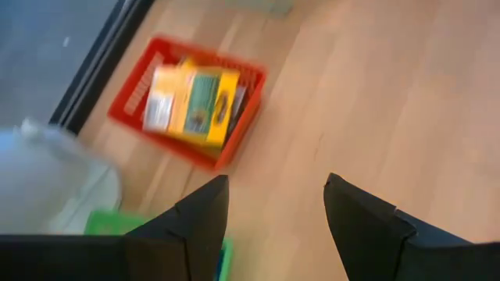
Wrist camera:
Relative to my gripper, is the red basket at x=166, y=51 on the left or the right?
left
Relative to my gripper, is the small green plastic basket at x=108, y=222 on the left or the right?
left
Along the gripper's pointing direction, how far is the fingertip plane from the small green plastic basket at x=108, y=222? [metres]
0.113
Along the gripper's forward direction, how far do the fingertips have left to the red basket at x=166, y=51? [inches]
8.8
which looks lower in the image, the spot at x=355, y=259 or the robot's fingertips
the spot at x=355, y=259
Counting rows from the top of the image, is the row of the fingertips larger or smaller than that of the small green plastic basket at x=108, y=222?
smaller
